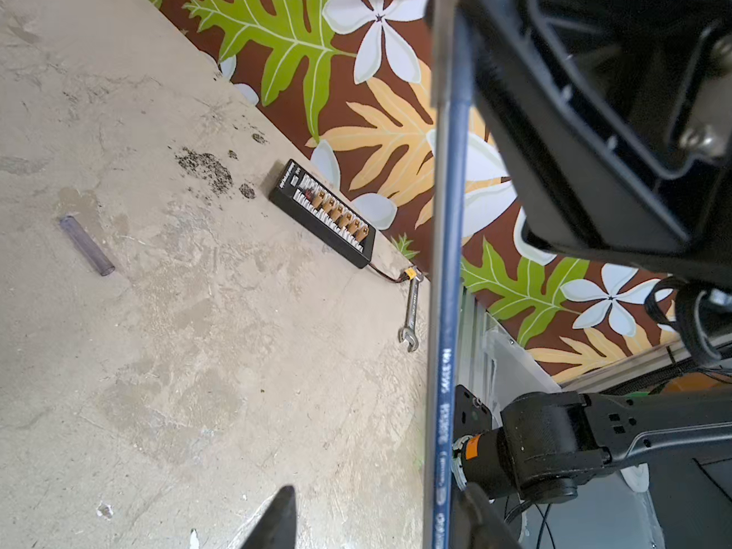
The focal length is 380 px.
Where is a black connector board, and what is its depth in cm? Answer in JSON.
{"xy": [301, 195], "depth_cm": 44.7}
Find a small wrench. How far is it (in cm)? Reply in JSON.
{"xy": [406, 335], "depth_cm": 48.7}
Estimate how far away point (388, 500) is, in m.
0.354
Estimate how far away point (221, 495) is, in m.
0.263
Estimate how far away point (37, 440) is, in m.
0.214
